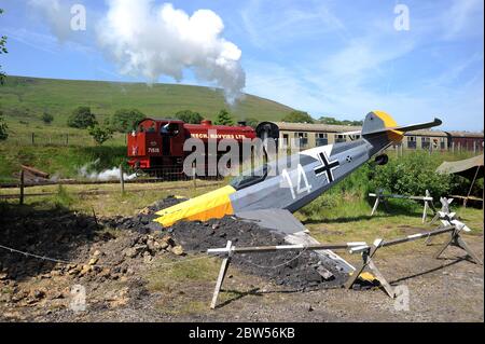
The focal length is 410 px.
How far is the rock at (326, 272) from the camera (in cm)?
716.0
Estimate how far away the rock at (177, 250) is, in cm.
836.7
